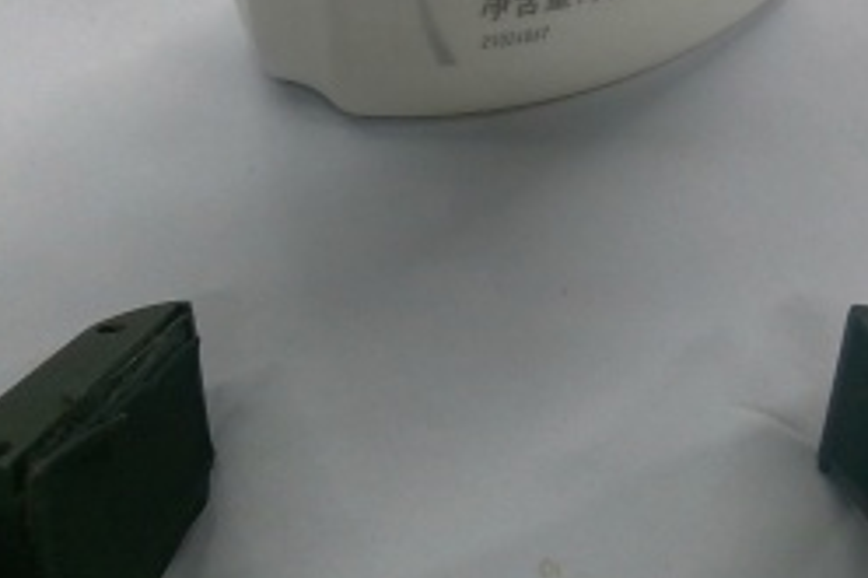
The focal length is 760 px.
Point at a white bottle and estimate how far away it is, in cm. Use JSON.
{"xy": [425, 26], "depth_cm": 10.4}
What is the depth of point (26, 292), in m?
0.112
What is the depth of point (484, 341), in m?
0.110
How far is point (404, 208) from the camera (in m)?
0.119
